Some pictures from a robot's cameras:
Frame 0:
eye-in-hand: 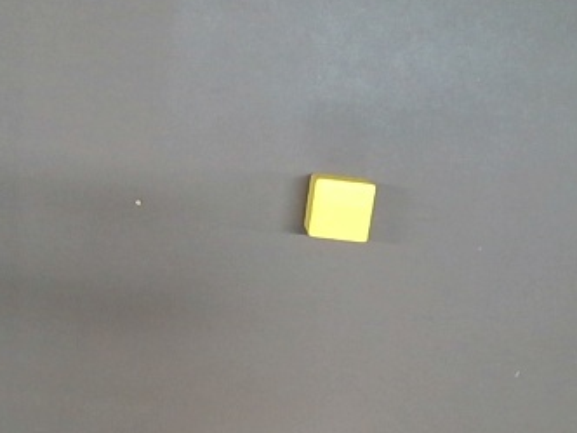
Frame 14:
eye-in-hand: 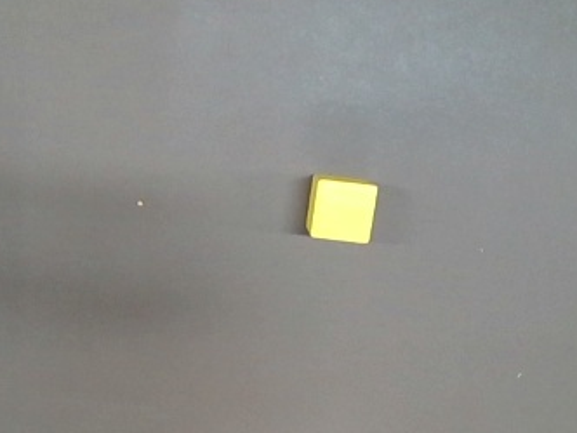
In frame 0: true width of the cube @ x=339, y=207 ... 5.7 cm
